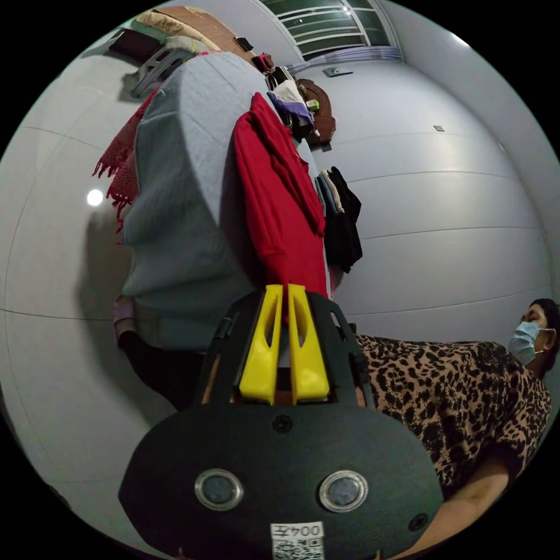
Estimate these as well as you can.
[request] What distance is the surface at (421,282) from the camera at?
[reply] approx. 109.0 cm
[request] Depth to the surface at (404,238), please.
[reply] approx. 118.5 cm
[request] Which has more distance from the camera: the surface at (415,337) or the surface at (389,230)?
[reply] the surface at (389,230)
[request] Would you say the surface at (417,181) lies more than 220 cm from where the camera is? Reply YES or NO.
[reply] NO
